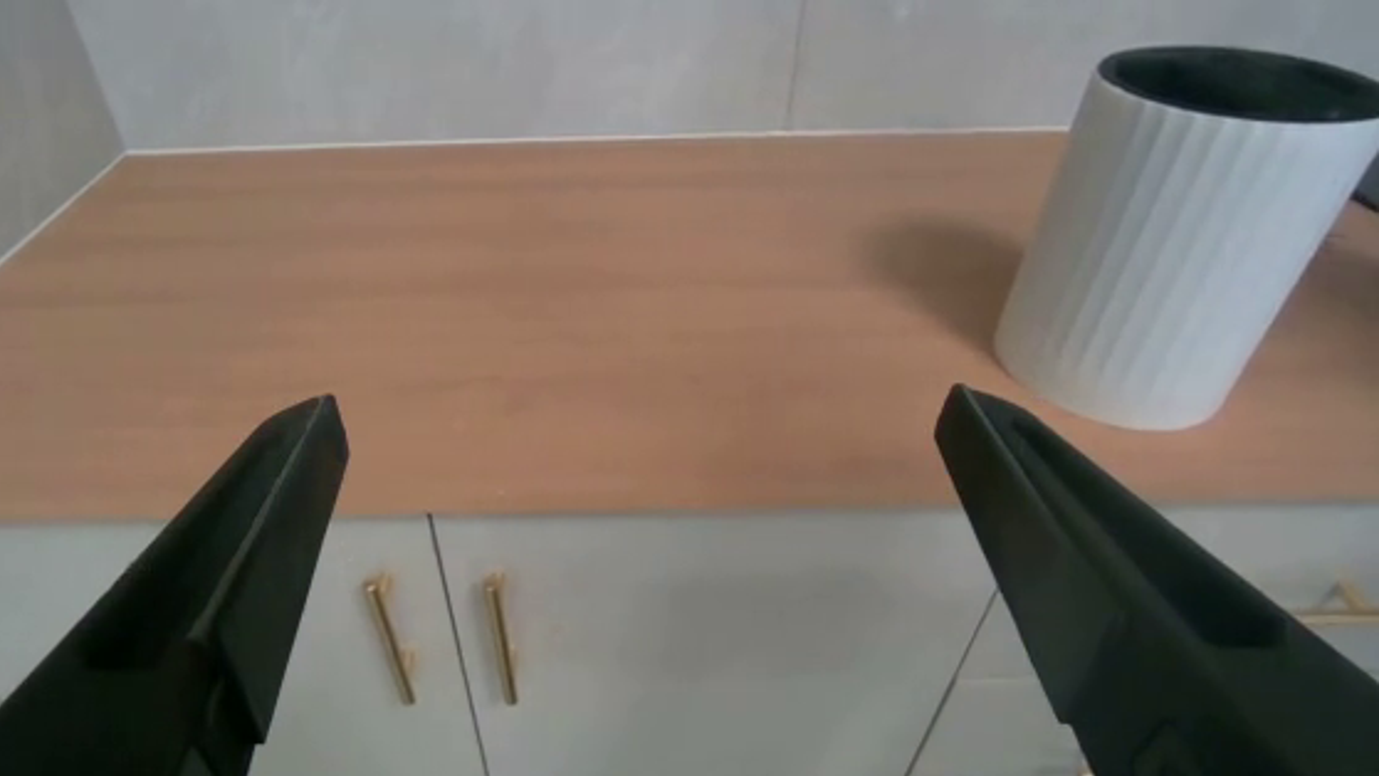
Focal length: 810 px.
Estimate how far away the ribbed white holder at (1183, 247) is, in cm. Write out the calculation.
Physical span ≈ 24.0 cm
Opposite edges: (1118, 426), (1257, 50)
Span in the image = √((1257 − 1118)² + (426 − 50)²) = 401 px
Depth = focal length × physical span ÷ span in the image = 810 × 24.0 ÷ 401 = 48.5 cm
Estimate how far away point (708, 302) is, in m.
0.659
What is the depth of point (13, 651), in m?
0.643
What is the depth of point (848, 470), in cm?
50.1
